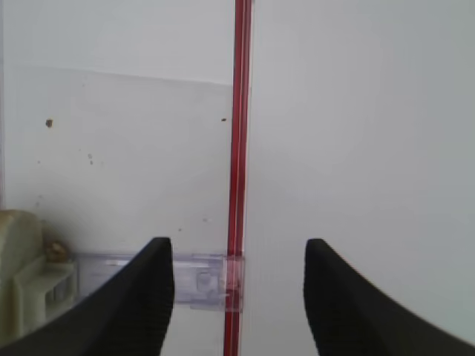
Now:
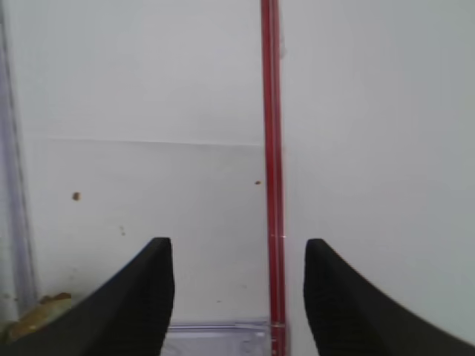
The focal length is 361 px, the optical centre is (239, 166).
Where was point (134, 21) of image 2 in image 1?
out of view
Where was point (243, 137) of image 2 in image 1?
[210, 76]
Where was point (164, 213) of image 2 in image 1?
[132, 145]
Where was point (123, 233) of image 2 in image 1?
[92, 162]
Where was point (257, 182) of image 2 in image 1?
[223, 119]
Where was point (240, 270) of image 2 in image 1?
[202, 203]
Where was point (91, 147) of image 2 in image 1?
[67, 75]
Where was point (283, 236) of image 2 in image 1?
[243, 172]
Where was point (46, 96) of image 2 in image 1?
[27, 24]
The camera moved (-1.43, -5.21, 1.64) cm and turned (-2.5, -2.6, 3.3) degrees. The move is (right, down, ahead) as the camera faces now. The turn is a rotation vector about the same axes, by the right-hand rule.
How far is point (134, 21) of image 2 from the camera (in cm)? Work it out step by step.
Same point in image 1: out of view, so can't triangulate
Estimated depth ≈ 21.7 cm
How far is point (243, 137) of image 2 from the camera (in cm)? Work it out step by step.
Same point in image 1: (210, 76)
Lens distortion: small
Without the rotation = (210, 76) rotated by (2.5, 2.6, -3.3) degrees = (221, 61)
Shift in y = 61 − 137 = -76 px
Pixels from centre = 61 − 166 = -105 px
Depth = (focal length × move down − pixels from centre × move ahead) / shift = (361 × (-5.21) − (-105) × 1.64) / (-76) = (-1880.81 − (-172.2)) / (-76) = -1708.61 / (-76) = 22.5 cm
